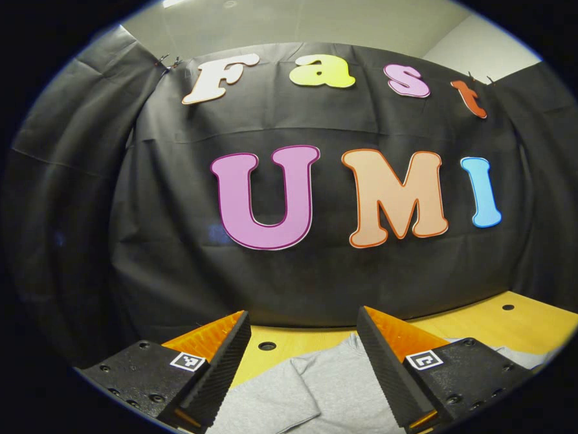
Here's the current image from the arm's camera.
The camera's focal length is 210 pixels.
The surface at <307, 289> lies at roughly 55.1 cm from the camera.
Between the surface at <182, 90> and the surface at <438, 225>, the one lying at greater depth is the surface at <182, 90>.
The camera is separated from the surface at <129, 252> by 55.6 cm.
